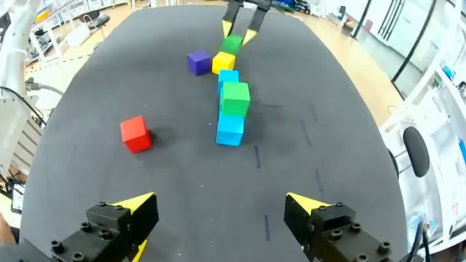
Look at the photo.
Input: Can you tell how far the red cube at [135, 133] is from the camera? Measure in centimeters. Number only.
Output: 18.6
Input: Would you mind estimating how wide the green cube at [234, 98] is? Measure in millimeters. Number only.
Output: 31
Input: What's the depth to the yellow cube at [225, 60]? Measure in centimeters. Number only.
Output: 27.8
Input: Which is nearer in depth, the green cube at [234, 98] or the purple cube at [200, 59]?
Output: green cube
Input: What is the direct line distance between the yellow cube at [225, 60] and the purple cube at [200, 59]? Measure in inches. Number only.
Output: 1.6
